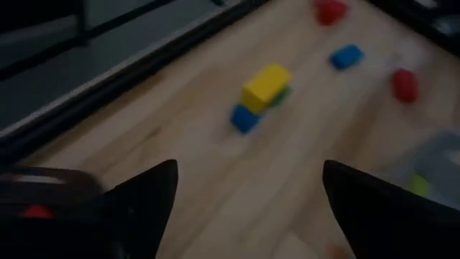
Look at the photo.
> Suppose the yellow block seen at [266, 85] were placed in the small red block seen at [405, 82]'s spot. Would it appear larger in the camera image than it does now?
No
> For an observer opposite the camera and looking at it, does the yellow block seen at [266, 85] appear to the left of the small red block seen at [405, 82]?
No
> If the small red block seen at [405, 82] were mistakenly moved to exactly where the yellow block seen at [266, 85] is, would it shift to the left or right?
Left
